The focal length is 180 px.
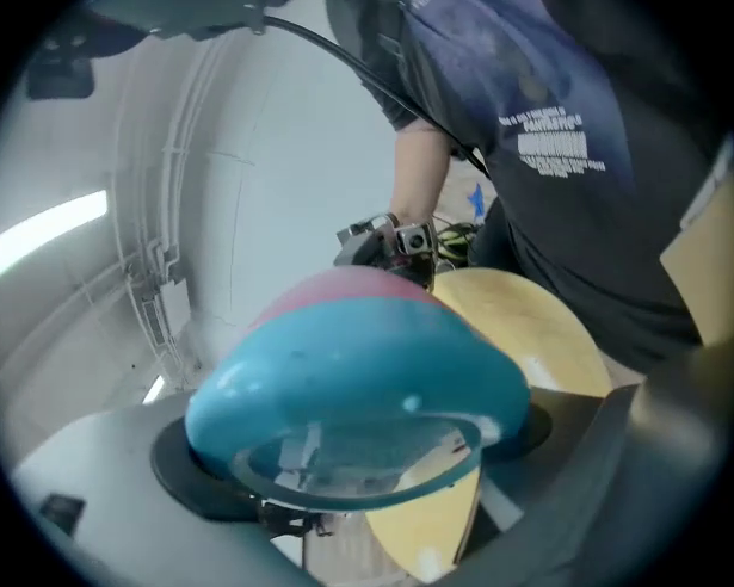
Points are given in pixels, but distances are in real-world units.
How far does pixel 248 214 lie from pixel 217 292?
5.274 ft

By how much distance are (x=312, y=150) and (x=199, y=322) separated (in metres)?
3.911

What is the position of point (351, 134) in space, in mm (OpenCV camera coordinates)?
(-176, -1870, 1692)

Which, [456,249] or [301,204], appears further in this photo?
[301,204]

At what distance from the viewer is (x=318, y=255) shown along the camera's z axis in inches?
98.80

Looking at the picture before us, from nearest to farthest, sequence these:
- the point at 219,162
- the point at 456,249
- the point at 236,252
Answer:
the point at 456,249 → the point at 219,162 → the point at 236,252

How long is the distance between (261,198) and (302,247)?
86.1 cm

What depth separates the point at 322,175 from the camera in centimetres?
193.8

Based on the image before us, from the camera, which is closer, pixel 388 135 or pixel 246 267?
pixel 388 135

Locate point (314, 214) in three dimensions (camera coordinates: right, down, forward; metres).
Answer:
(-0.685, -1.040, 2.188)

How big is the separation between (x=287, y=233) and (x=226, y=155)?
1354mm

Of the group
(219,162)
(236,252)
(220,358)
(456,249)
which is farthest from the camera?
(220,358)

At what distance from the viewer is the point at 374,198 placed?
7.041ft

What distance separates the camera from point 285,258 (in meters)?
2.476

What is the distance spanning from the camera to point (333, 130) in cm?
165.1

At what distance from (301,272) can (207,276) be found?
1733mm

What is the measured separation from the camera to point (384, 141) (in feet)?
5.783

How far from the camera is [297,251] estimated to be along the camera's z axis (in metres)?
2.436

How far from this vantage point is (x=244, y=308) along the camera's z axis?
2.879 metres

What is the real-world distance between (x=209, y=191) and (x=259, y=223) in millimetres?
898

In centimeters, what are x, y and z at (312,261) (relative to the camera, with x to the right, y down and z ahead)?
(-80.4, -46.4, 255.0)

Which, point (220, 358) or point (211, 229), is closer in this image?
point (211, 229)

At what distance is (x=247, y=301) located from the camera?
9.196 feet
